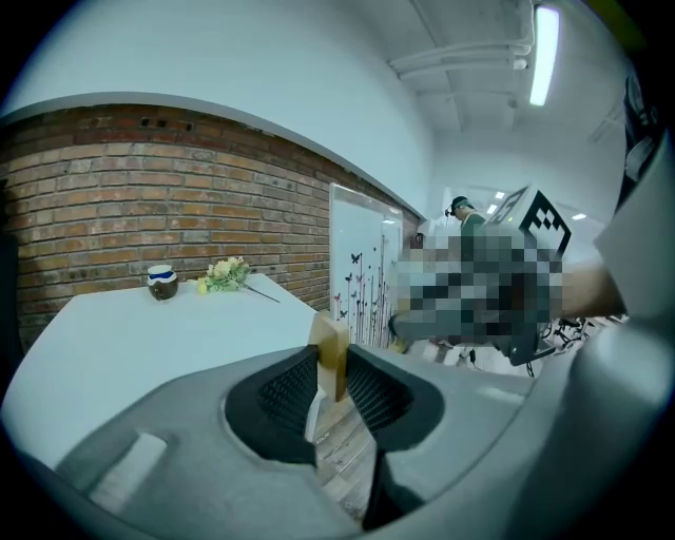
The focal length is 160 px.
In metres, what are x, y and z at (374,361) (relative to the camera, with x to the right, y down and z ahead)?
(0.023, 0.055, 0.085)

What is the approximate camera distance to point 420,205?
6.627 ft

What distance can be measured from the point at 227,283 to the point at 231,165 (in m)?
0.525

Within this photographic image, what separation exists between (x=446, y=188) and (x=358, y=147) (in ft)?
7.393

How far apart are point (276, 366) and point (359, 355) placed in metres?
0.050

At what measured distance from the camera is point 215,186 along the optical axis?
21.46 inches

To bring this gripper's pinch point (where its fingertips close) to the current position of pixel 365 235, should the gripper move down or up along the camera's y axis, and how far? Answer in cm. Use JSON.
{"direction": "up", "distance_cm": 7.7}

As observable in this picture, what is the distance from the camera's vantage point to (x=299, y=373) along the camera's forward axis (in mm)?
86

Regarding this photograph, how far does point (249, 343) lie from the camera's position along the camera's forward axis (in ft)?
0.959

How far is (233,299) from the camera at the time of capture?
1.462 ft

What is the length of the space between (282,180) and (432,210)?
2.596m

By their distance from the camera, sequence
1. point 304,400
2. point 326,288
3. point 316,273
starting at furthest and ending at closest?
point 326,288, point 316,273, point 304,400

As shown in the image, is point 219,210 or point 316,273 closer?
point 219,210

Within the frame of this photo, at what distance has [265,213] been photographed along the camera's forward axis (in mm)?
746

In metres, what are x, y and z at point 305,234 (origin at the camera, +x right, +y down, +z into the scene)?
(-0.187, -0.206, 0.963)

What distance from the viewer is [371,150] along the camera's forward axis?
1006 millimetres

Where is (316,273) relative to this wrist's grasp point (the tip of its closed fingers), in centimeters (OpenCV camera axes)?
(-14.1, -1.3, 101.2)

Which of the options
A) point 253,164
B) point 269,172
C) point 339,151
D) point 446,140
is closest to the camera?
point 253,164

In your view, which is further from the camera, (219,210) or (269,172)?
(269,172)

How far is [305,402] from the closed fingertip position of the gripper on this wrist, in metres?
0.053

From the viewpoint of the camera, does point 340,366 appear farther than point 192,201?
No

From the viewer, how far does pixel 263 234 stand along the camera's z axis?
2.525 ft

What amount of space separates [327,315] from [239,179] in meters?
0.791

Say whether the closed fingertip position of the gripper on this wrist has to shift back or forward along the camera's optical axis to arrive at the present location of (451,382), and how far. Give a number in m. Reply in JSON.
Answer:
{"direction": "back", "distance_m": 0.056}

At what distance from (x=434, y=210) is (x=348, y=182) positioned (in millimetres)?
2067

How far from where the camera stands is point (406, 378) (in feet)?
0.211

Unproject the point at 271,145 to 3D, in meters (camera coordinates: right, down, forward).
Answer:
(-0.322, -0.620, 0.654)
